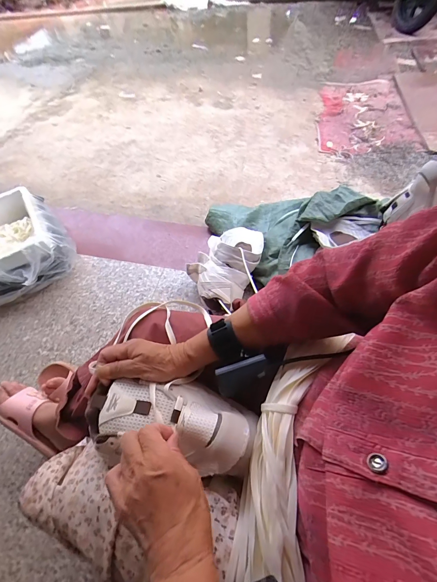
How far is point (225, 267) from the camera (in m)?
0.860
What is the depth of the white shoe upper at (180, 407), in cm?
36.1
